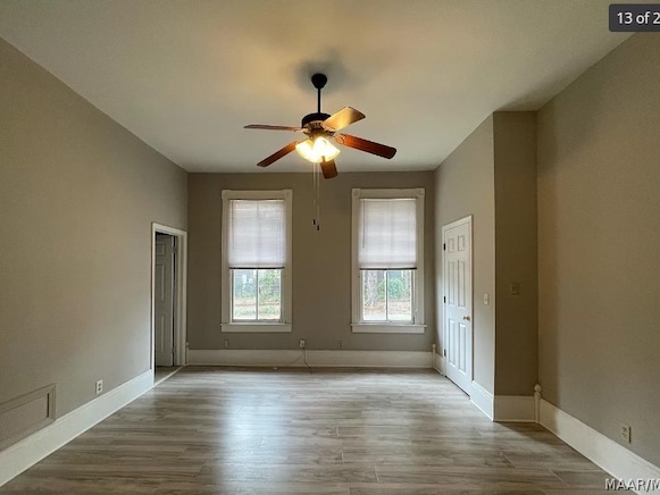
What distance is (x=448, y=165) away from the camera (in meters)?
5.67

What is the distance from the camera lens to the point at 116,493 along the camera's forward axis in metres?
2.80

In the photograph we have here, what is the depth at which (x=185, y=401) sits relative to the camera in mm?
4628

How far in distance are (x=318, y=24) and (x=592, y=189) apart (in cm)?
237

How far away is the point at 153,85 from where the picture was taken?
353cm

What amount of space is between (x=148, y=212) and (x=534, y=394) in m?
4.62

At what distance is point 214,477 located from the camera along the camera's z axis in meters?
3.00

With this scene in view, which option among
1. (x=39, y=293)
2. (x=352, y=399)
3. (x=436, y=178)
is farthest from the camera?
(x=436, y=178)

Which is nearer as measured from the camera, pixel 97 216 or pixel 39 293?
pixel 39 293

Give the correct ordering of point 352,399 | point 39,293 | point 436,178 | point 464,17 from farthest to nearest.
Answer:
point 436,178 > point 352,399 > point 39,293 > point 464,17

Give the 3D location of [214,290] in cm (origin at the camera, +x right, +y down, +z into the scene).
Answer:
(-177, 65, 641)

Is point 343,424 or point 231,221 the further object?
point 231,221

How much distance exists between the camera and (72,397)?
3604mm

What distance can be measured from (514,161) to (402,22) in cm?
201

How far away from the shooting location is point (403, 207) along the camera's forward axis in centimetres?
641

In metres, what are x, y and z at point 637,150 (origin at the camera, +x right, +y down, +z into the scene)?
(2.03, -0.64, 2.87)

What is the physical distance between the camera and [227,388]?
5.10 metres

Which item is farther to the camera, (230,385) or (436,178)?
(436,178)

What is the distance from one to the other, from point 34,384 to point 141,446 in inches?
38.2

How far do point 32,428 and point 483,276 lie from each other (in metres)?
4.16

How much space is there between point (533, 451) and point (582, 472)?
15.0 inches

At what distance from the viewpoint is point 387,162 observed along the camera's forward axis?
5987 millimetres

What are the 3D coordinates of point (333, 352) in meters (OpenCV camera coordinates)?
(0.05, 1.57, 6.34)
